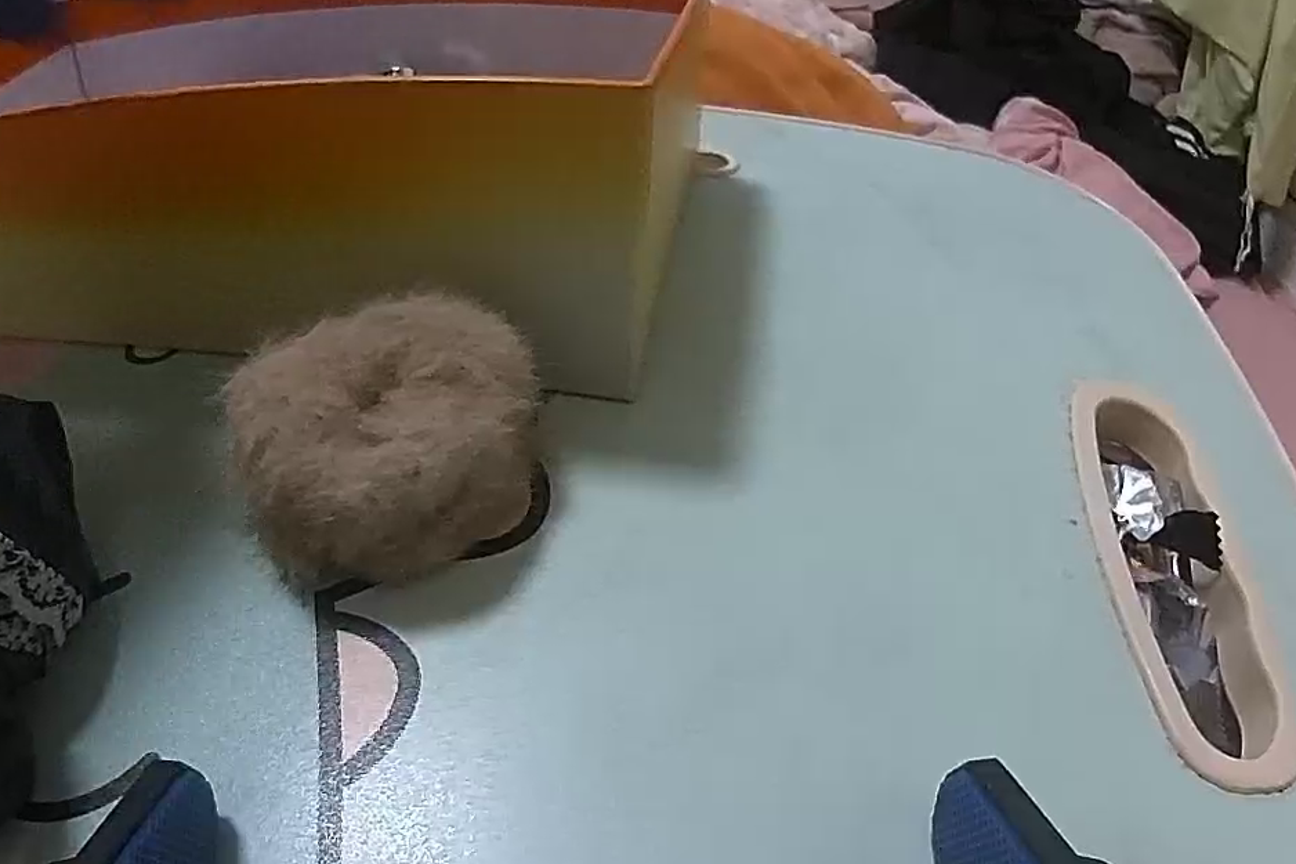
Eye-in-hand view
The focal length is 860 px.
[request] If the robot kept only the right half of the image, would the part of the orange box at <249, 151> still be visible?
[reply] No
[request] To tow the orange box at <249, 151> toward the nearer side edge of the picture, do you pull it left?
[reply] Yes
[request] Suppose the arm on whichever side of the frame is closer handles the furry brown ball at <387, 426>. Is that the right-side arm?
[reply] No
